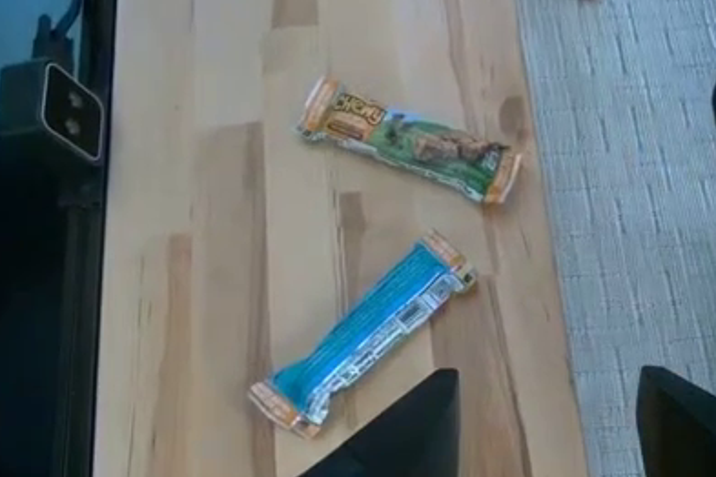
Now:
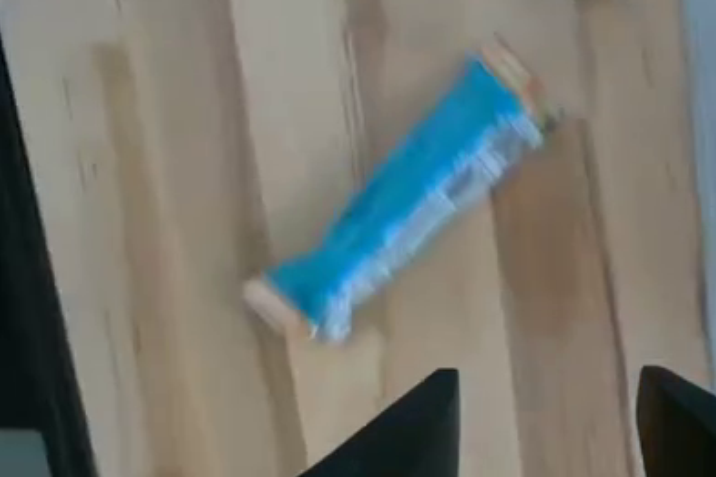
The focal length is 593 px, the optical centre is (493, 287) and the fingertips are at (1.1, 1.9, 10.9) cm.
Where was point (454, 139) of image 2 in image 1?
[406, 284]
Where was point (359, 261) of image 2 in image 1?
[340, 361]
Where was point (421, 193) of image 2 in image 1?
[383, 316]
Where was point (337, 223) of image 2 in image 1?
[325, 337]
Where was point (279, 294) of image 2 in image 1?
[276, 389]
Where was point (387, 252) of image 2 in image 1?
[358, 355]
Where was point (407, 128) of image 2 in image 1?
[375, 281]
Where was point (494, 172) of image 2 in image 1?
[432, 306]
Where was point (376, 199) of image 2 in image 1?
[353, 321]
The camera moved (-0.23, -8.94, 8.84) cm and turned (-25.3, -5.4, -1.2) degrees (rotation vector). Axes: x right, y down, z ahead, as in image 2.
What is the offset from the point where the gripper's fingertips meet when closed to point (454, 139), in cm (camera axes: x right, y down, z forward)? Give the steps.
Match in image 1: (406, 284)
Lens distortion: small
Without the rotation = (406, 284) rotated by (25.3, 5.4, 1.2) degrees = (460, 3)
Disparity in y = 3 − 139 = -136 px
Pixels from centre = 3 − 287 = -284 px
Depth = (focal length × move down − pixels from centre × move ahead) ÷ disparity = (593 × (-8.94) − (-284) × 8.84) ÷ (-136) = (-5301.42 − (-2510.56)) ÷ (-136) = -2790.86 ÷ (-136) = 20.5 cm
Right of the camera = (x − centre x) × depth ÷ focal length = (454 − 493) × 20.5 ÷ 593 = -1.3 cm
Down from the camera = (y − centre y) × depth ÷ focal length = (139 − 287) × 20.5 ÷ 593 = -5.1 cm
Offset = (right, down, depth) − fingertips = (-1.3, -5.1, 20.5) − (1.1, 1.9, 10.9) = (-2.4, -7.0, 9.6) cm
If I closed now, would that point be between the fingertips? no
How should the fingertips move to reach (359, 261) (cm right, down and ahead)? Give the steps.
Match in image 1: (340, 361)
Lens distortion: small
Without the rotation = (340, 361) rotated by (25.3, 5.4, 1.2) degrees = (395, 90)
Disparity in y = 90 − 261 = -171 px
Pixels from centre = 90 − 287 = -197 px
Depth = (focal length × move down − pixels from centre × move ahead) ÷ disparity = (593 × (-8.94) − (-197) × 8.84) ÷ (-171) = (-5301.42 − (-1741.48)) ÷ (-171) = -3559.94 ÷ (-171) = 20.8 cm
Right of the camera = (x − centre x) × depth ÷ focal length = (359 − 493) × 20.8 ÷ 593 = -4.7 cm
Down from the camera = (y − centre y) × depth ÷ focal length = (261 − 287) × 20.8 ÷ 593 = -0.9 cm
Offset = (right, down, depth) − fingertips = (-4.7, -0.9, 20.8) − (1.1, 1.9, 10.9) = (-5.8, -2.8, 9.9) cm
If I closed now, would that point be between the fingertips? no
